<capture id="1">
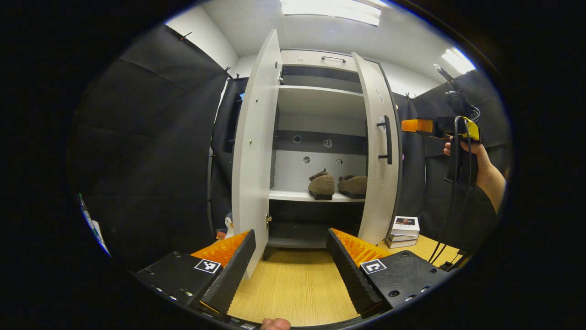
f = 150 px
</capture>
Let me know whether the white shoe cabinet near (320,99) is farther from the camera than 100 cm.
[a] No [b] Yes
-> [a]
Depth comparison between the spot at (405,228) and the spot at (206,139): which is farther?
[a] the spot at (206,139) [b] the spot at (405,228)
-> [a]
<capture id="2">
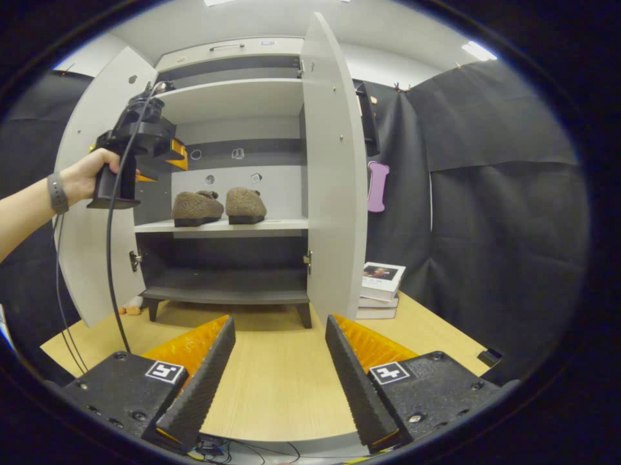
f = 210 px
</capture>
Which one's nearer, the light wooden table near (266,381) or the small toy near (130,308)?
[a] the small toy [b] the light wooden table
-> [b]
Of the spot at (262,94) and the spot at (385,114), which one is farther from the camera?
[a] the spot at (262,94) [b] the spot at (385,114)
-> [b]
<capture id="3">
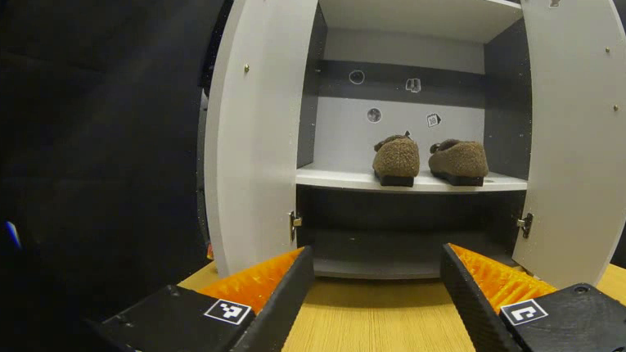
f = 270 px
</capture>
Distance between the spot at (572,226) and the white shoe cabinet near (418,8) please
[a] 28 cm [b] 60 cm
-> [b]
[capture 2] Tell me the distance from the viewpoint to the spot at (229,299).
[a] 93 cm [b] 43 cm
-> [b]
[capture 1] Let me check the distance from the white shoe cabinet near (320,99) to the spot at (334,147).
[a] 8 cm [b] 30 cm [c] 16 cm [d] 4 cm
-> [b]
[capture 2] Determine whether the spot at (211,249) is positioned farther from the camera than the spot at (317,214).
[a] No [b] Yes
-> [b]
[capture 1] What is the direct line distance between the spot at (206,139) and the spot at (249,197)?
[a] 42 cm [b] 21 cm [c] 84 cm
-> [c]
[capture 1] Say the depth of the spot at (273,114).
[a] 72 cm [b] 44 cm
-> [b]
